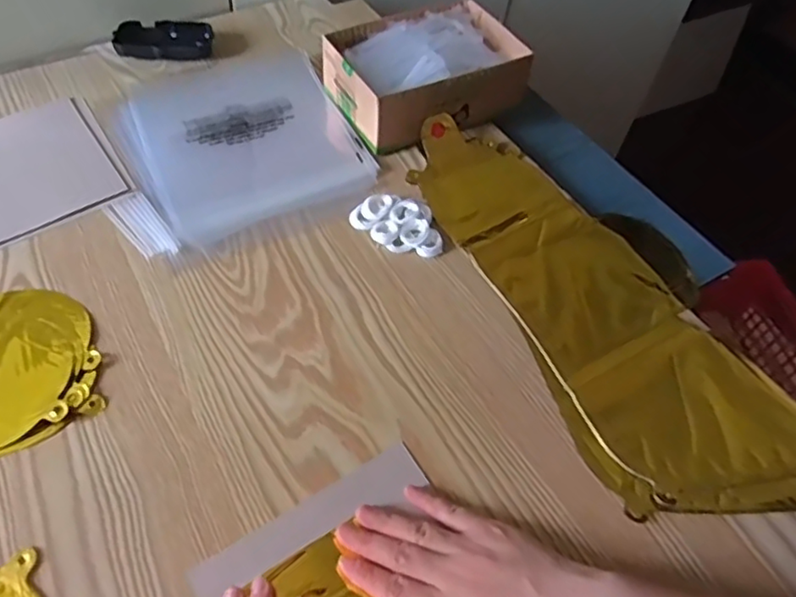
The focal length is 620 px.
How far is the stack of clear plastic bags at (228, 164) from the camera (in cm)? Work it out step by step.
Endpoints: (112, 207), (351, 126)
True size ≈ 25.8 cm
Size in the image = √((351 − 112)² + (207 − 126)²) = 252 px
Depth = focal length × true size / size in the image = 620 × 25.8 / 252 = 63.5 cm
